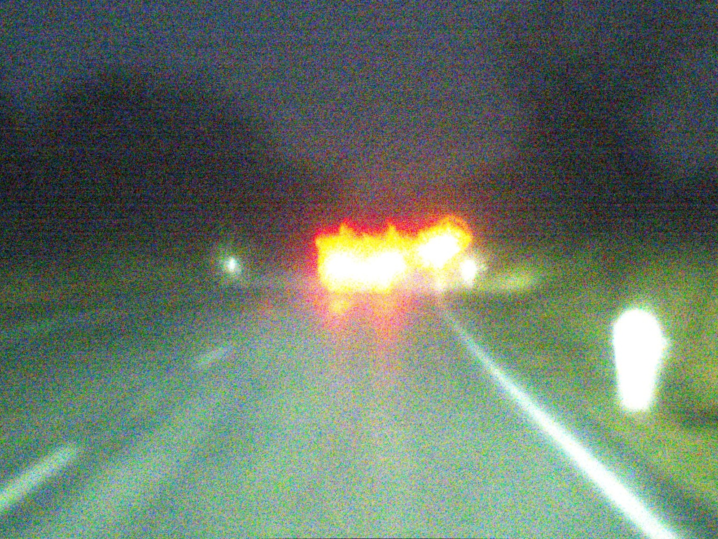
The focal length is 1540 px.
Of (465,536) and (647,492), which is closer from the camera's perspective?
(465,536)

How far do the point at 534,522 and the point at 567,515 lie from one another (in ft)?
1.00

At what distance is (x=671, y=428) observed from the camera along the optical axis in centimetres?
1232

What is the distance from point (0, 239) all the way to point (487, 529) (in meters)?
40.3

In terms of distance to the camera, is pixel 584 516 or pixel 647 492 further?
pixel 647 492

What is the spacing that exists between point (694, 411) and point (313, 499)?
6.18 m

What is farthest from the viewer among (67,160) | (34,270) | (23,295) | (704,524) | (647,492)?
(67,160)

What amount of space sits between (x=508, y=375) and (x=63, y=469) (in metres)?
8.74

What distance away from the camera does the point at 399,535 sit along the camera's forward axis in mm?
8070

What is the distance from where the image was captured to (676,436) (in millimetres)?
11816

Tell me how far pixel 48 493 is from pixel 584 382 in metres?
9.22

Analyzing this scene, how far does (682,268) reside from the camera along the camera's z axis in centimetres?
3436

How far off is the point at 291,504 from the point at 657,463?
10.8ft

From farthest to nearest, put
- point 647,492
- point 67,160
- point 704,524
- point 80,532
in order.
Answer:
point 67,160, point 647,492, point 704,524, point 80,532

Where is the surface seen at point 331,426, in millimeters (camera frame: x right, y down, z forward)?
(-221, 1277, 12576)

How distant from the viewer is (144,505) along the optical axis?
904cm

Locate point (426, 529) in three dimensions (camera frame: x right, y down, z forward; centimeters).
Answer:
(36, 137, 818)

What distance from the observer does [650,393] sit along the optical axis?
47.0 feet

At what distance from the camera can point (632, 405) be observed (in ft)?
46.9

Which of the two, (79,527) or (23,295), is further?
(23,295)

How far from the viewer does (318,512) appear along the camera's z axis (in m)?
8.70

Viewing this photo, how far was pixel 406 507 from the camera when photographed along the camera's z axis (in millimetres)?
8870

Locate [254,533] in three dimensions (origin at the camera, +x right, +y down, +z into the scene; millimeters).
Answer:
(-558, 1395, 8204)
